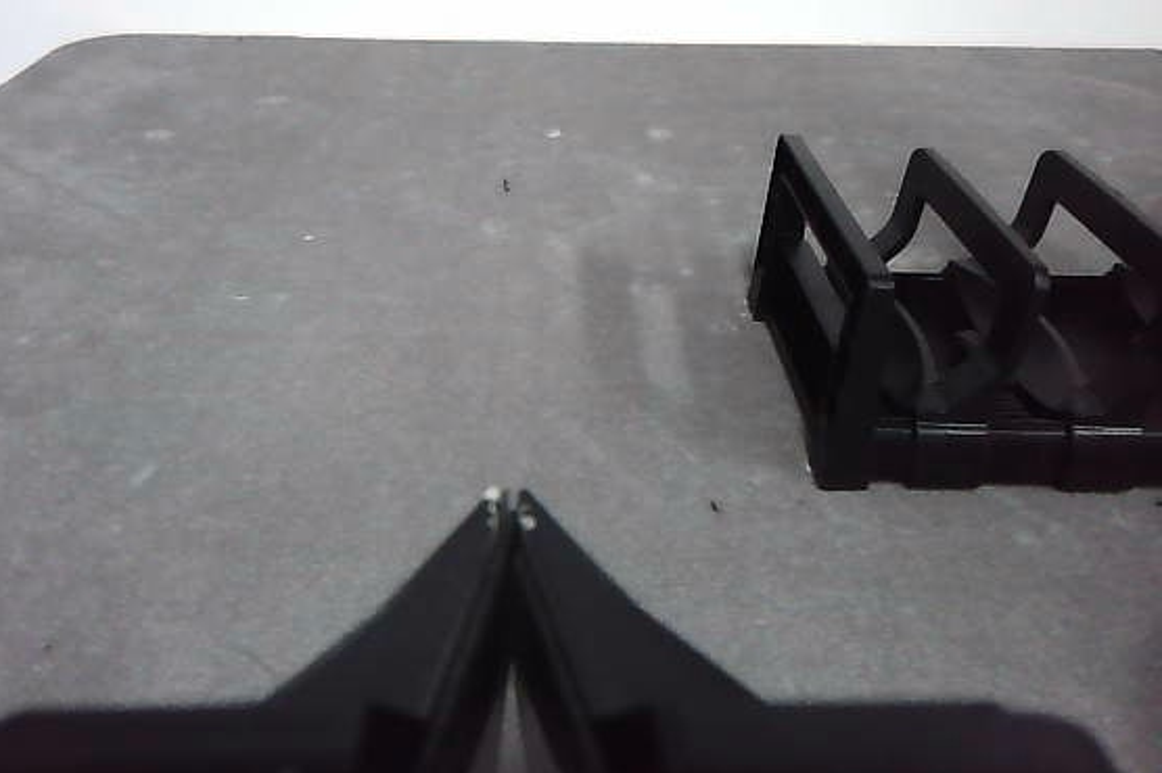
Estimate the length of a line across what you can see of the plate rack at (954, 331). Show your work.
Physical span ≈ 11.4 cm
Edge pixels: (954, 168), (954, 487)
Apparent span = 487 - 168 = 319 px
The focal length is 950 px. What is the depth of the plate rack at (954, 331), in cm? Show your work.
Depth = focal length × physical span / apparent span = 950 × 11.4 / 319 = 33.9 cm
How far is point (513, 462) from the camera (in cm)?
31.8
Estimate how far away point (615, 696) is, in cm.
7.9
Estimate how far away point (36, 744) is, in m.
0.055
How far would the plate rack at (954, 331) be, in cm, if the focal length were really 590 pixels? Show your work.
Depth = focal length × physical span / apparent span = 590 × 11.4 / 319 = 21.1 cm
